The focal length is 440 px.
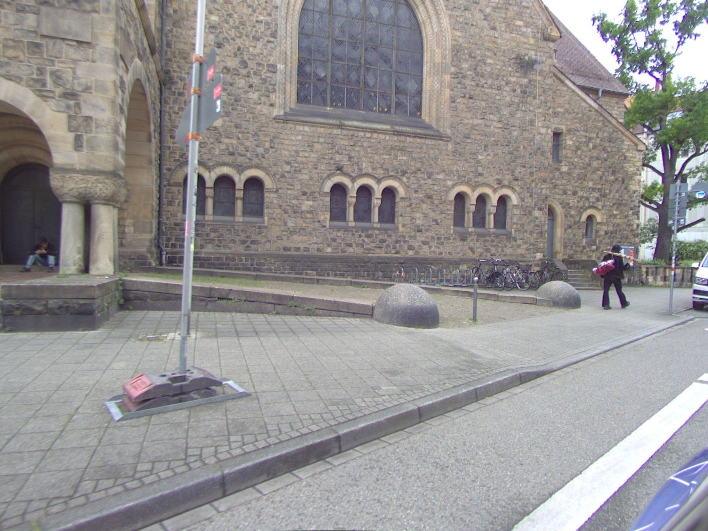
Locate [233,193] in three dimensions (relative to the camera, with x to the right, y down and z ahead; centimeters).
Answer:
(-438, -250, 1569)

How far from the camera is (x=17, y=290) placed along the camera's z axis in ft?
19.5

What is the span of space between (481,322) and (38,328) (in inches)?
308

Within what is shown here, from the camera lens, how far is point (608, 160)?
22.0 meters

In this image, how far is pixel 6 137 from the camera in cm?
1177

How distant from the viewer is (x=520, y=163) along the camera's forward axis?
1910 cm

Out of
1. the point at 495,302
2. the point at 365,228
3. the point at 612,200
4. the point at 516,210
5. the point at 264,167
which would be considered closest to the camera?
the point at 495,302

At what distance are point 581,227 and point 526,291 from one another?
24.3ft

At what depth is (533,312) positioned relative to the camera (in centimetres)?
1147

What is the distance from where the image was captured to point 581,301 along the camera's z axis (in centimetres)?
1317

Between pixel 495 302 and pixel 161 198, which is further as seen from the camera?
pixel 161 198

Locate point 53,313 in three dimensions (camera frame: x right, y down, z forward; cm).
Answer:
(-432, 67, 610)

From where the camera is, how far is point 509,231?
1916cm

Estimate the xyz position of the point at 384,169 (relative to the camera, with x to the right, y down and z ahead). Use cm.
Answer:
(117, -359, 1712)

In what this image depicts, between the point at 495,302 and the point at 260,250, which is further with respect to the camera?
the point at 260,250

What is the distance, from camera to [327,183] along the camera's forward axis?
16375 millimetres

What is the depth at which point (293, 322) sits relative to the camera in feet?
25.6

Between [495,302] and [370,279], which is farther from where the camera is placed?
[370,279]

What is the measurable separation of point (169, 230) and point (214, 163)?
271cm

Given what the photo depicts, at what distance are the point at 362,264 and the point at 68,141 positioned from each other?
10948mm

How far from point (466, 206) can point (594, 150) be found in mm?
7947

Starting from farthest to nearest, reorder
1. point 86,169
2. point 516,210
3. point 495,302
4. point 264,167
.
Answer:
1. point 516,210
2. point 264,167
3. point 495,302
4. point 86,169

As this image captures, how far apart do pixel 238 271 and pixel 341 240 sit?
14.4 feet
